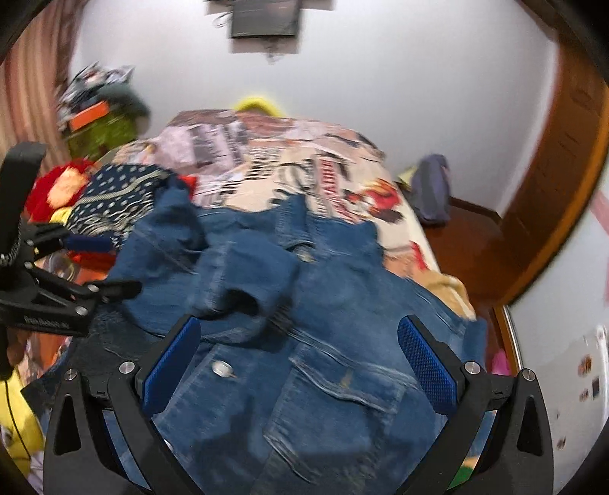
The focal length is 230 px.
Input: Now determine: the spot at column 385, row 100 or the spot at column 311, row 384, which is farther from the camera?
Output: The spot at column 385, row 100
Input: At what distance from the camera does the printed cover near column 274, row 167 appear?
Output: Roughly 22.6 inches
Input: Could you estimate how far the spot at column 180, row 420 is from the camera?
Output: Roughly 5.5 inches
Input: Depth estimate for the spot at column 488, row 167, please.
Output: Roughly 50.9 inches
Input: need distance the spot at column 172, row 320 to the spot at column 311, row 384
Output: Roughly 6.7 inches
